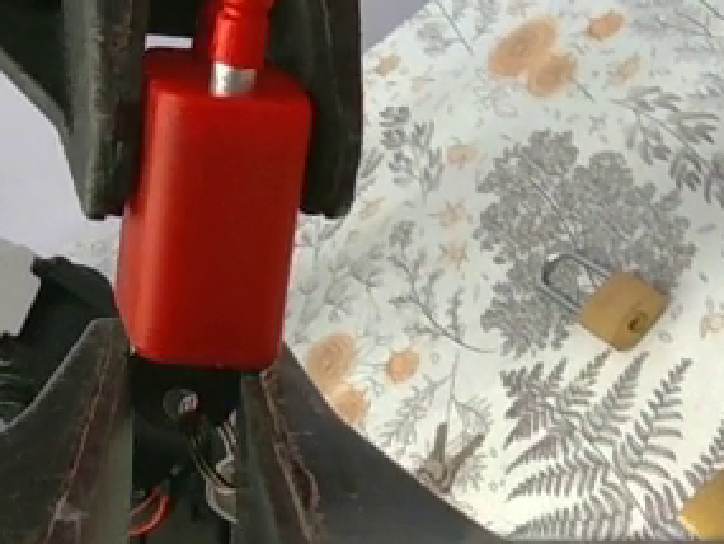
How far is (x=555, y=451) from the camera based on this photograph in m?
0.481

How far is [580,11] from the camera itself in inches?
25.49

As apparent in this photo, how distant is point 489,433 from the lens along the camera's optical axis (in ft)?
1.670

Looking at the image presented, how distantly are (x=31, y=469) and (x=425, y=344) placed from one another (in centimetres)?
48.2

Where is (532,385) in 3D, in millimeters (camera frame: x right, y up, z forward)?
(73, -50, 509)

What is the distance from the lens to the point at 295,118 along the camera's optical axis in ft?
0.383

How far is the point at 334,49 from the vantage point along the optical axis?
0.414 feet

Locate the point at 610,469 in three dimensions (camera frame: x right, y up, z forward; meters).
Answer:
(0.096, -0.077, 0.460)

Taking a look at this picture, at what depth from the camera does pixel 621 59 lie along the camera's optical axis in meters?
0.599

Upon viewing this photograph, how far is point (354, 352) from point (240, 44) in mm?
492

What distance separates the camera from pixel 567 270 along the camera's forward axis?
53.7cm

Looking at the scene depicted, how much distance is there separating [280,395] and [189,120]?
0.098 feet

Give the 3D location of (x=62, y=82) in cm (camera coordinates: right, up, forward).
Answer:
(-4.5, 2.8, 16.0)

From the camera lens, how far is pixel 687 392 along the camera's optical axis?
457mm

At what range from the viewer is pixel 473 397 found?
527 millimetres

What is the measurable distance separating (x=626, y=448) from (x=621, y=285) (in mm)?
74

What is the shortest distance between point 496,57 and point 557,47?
45 mm

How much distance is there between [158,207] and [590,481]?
37.4cm
